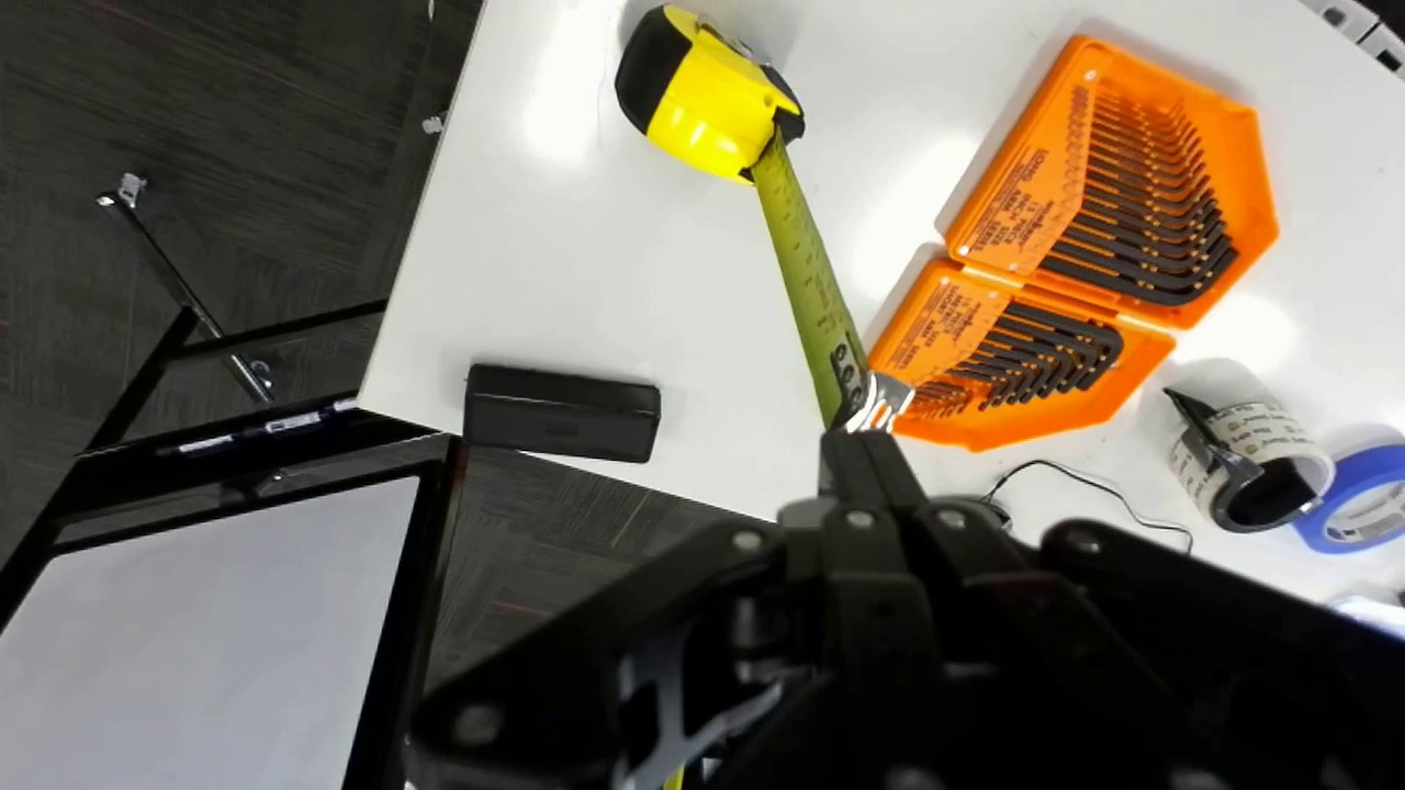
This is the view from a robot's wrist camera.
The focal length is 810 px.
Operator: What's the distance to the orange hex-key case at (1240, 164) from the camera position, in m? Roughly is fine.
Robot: 0.45 m from the camera.
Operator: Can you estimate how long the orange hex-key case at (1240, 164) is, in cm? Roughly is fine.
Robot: It's 27 cm long.
